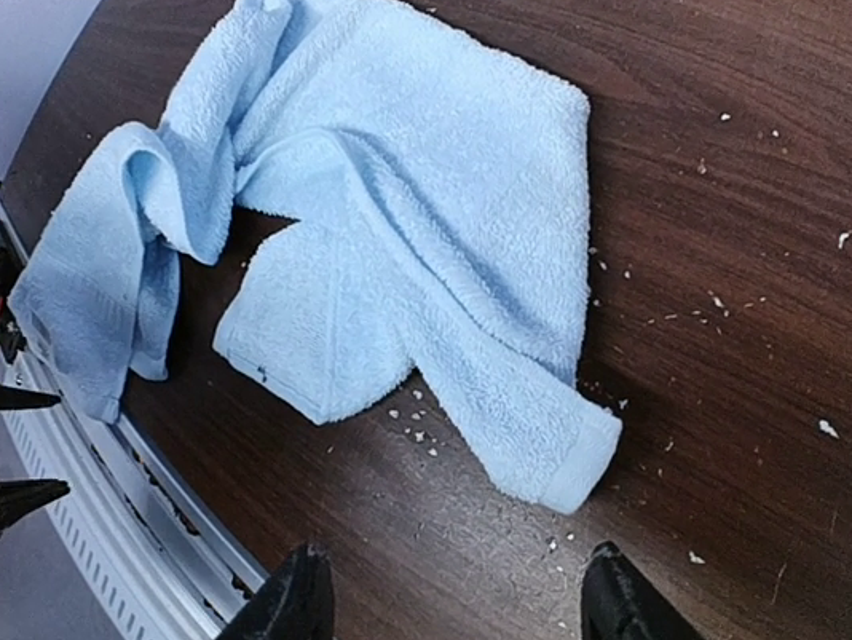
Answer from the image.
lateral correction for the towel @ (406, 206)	left
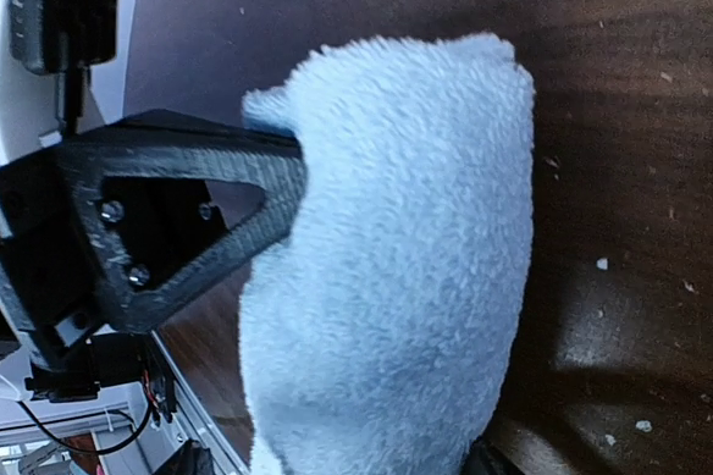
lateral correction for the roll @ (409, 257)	right
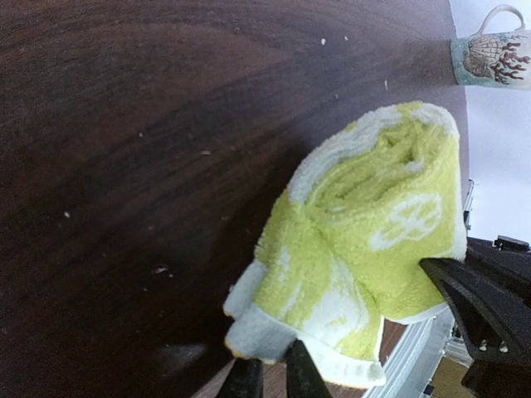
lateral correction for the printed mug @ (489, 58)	right
